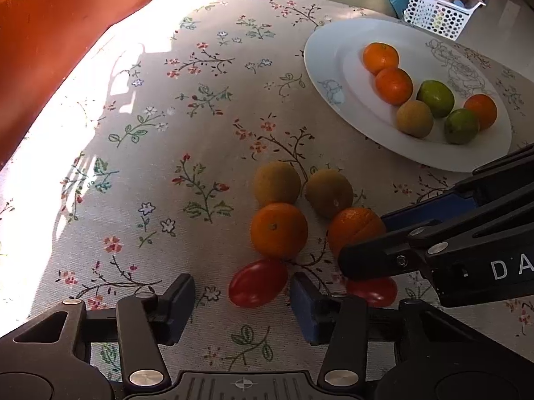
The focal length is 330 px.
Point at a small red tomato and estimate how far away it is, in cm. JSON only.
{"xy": [257, 282], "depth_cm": 15.2}
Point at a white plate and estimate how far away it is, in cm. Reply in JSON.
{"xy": [332, 52], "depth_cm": 26.7}
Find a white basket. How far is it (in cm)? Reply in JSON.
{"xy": [428, 12], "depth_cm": 95.5}
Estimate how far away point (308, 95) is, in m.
0.248
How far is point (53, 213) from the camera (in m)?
0.187
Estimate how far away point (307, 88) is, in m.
0.252
